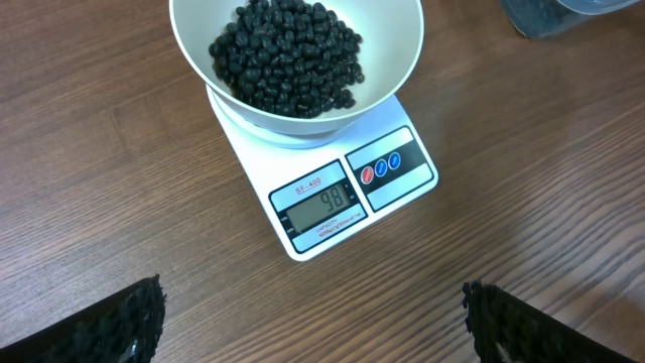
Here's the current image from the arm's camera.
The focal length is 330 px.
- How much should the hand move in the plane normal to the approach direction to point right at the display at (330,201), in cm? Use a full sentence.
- To line the gripper up with the display at (330,201) in its own frame, it should move 0.6 cm right and 6.2 cm down.
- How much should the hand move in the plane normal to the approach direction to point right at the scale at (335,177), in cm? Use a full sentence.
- The in-plane displacement from the gripper axis to the scale at (335,177) amounts to 1.0 cm right and 4.6 cm down.
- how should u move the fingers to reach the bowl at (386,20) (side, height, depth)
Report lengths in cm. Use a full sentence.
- Using the gripper's own axes, the move from the fingertips to the bowl is 5.0 cm right, 7.4 cm up and 21.9 cm forward.
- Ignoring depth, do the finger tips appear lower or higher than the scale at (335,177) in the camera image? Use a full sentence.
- In the camera image, the finger tips appear lower than the scale at (335,177).
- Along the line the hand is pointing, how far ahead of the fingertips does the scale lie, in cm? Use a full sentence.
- The along-axis distance from the fingertips to the scale works out to 17.9 cm.
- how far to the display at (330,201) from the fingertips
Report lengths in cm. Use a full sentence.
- From the fingertips, the distance to the display at (330,201) comes to 17.8 cm.
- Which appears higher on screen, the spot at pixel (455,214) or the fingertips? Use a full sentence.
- The spot at pixel (455,214) is higher in the photo.
